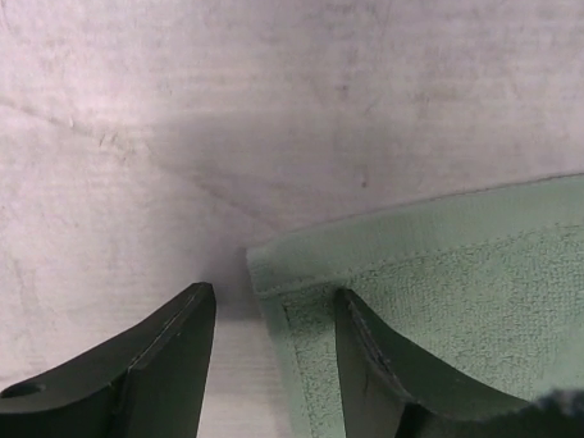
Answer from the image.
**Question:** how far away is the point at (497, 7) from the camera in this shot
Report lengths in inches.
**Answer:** 4.6 inches

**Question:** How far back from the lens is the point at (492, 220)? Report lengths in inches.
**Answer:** 5.6 inches

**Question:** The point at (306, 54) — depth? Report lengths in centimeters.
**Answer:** 12.0 centimeters

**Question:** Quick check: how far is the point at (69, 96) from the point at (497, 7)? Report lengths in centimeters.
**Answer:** 10.3 centimeters

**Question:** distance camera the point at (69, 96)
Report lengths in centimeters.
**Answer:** 12.3 centimeters

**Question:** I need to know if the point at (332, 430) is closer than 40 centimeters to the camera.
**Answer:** yep

